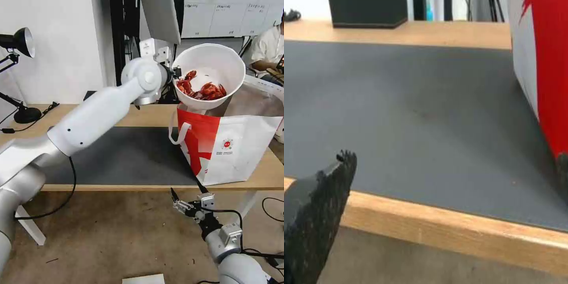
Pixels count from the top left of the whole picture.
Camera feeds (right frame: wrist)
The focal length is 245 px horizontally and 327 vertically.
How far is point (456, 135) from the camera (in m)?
0.281
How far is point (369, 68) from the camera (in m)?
0.450
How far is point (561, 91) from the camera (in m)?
0.189
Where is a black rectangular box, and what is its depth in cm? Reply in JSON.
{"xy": [366, 2], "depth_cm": 68.7}
